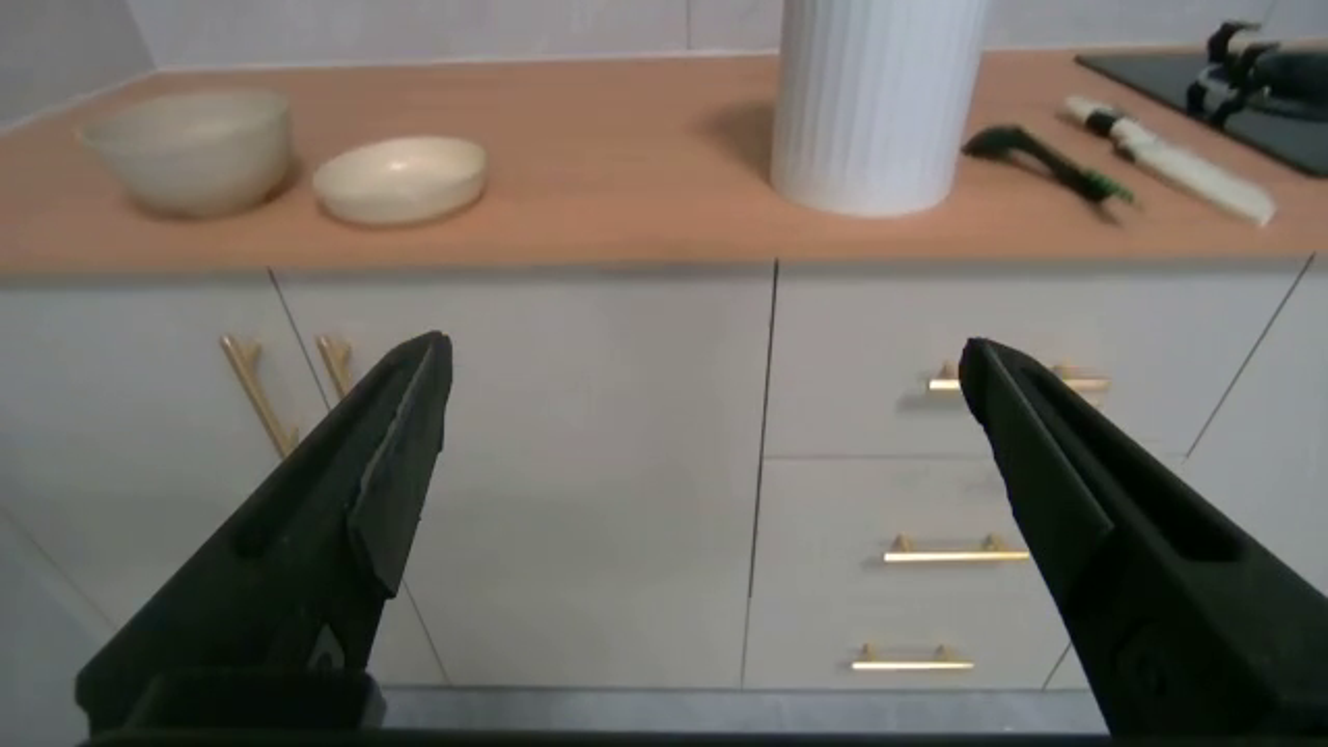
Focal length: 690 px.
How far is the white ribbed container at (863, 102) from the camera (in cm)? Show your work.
Physical span ≈ 12.7 cm
Endpoints: (779, 96), (967, 111)
Span in the image = √((967 - 779)² + (111 - 96)²) = 189 px
Distance from the camera = focal length × physical span / span in the image = 690 × 12.7 / 189 = 46.4 cm
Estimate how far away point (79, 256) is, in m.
0.467
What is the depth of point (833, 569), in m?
0.707
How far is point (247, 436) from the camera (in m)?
0.620
